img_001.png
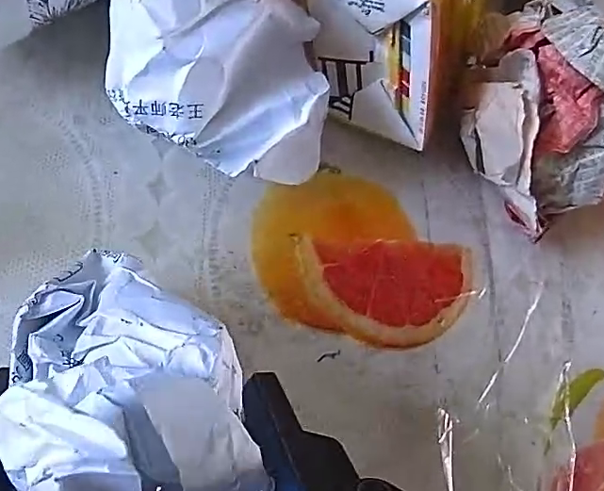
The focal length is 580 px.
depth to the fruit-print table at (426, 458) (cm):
15.4
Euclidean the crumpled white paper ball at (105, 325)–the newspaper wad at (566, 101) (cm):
13.4
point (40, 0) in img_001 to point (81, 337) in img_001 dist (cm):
9.7
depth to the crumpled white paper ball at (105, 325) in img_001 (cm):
9.8
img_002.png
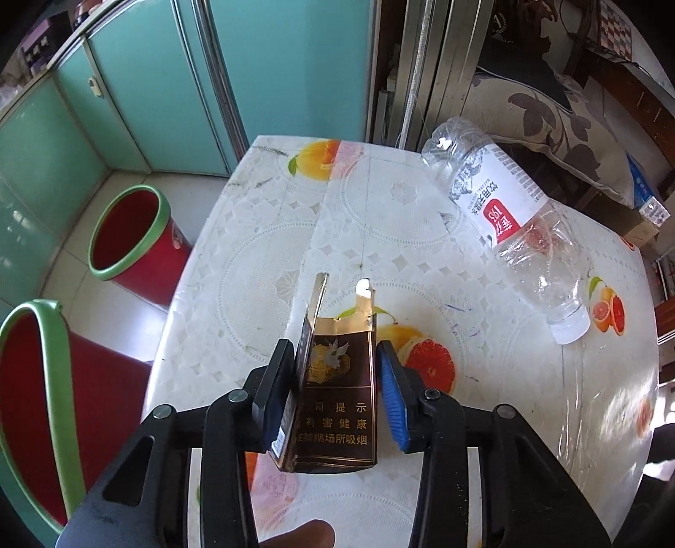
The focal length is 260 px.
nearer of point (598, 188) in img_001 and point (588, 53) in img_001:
point (588, 53) in img_001
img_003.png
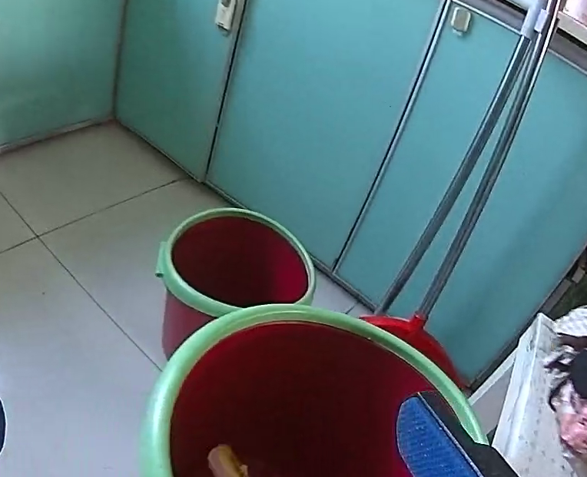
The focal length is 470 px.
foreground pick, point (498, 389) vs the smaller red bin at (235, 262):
point (498, 389)
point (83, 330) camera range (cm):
81.6
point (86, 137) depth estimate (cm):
131.0
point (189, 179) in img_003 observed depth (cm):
130.0
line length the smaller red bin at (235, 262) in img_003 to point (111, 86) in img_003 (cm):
81.4
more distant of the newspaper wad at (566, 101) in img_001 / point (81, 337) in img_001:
newspaper wad at (566, 101) in img_001
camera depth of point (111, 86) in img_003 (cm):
131.5
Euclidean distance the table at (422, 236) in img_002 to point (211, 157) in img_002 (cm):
76.2
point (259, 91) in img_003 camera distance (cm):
103.1
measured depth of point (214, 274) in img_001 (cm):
15.3
